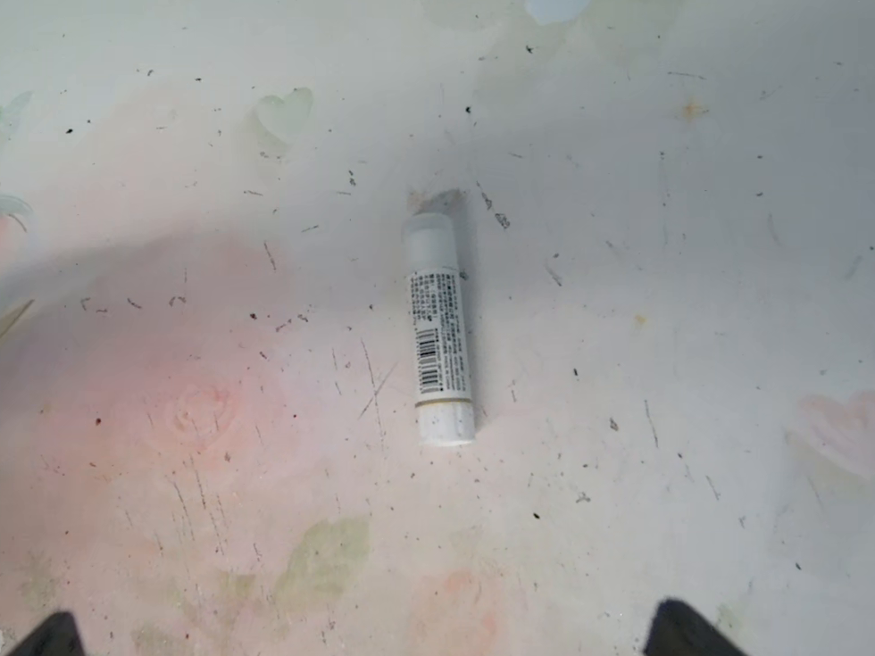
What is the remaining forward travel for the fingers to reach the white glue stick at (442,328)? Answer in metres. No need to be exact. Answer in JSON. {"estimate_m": 0.17}
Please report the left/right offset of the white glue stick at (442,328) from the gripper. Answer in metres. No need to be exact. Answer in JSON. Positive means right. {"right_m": 0.04}
